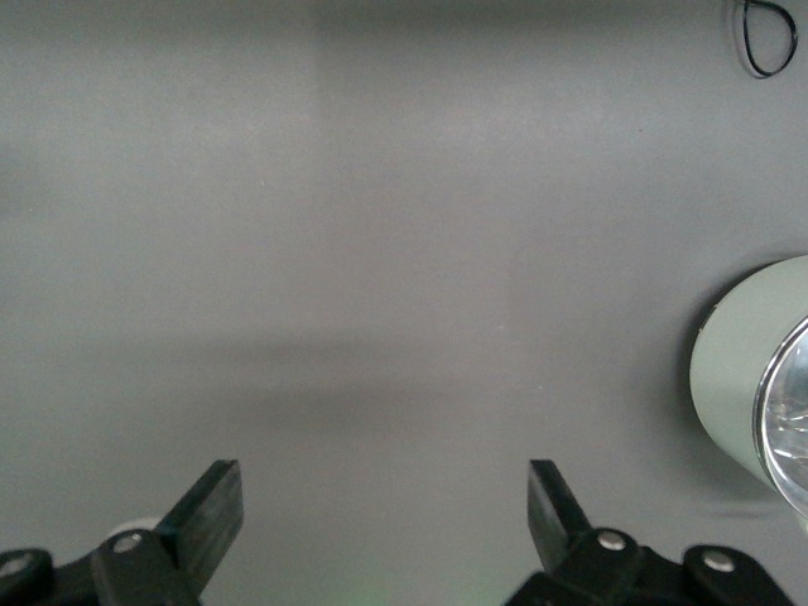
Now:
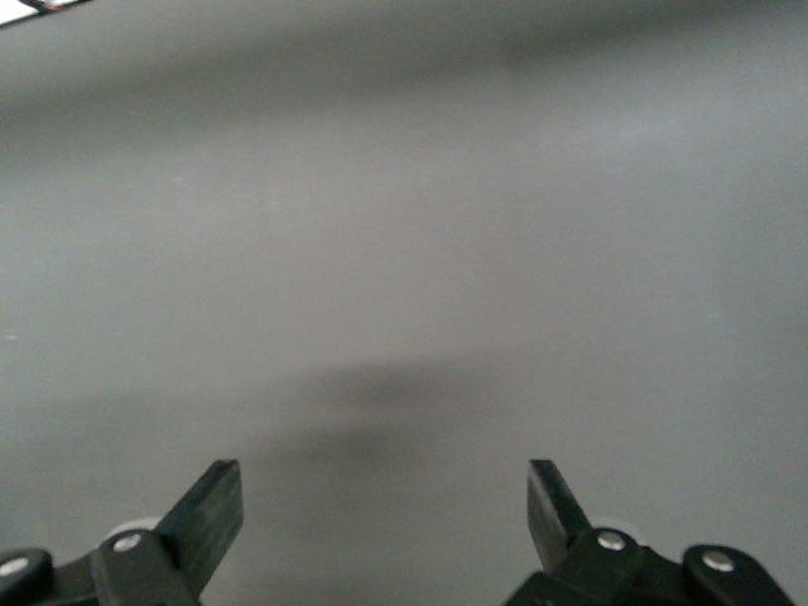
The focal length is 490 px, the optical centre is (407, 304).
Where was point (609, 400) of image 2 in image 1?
[389, 406]
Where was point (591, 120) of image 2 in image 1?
[392, 115]
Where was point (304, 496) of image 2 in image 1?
[66, 485]
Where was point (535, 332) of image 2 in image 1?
[321, 331]
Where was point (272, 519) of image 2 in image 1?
[26, 508]
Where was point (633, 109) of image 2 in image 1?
[434, 110]
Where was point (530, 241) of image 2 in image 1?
[322, 235]
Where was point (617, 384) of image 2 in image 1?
[398, 391]
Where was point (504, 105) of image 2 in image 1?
[304, 83]
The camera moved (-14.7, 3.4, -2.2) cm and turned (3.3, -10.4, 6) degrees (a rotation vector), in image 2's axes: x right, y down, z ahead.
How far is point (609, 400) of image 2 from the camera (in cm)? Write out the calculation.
Same point in image 1: (389, 406)
Lens distortion: small
Without the rotation = (389, 406) rotated by (-3.3, 10.4, -6) degrees = (491, 434)
Disparity in x = 491 - 609 = -118 px
Pixels from centre = 491 - 407 = 84 px
Depth = (focal length * move right - pixels from centre * move ahead) / disparity = (490 * (-14.7) - 84 * (-2.2)) / (-118) = (-7203 - (-184.8)) / (-118) = -7018.2 / (-118) = 59.5 cm
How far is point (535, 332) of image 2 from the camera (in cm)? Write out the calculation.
Same point in image 1: (321, 331)
Lens distortion: small
Without the rotation = (321, 331) rotated by (-3.3, 10.4, -6) degrees = (415, 363)
Disparity in x = 415 - 535 = -120 px
Pixels from centre = 415 - 407 = 8 px
Depth = (focal length * move right - pixels from centre * move ahead) / disparity = (490 * (-14.7) - 8 * (-2.2)) / (-120) = (-7203 - (-17.6)) / (-120) = -7185.4 / (-120) = 59.9 cm
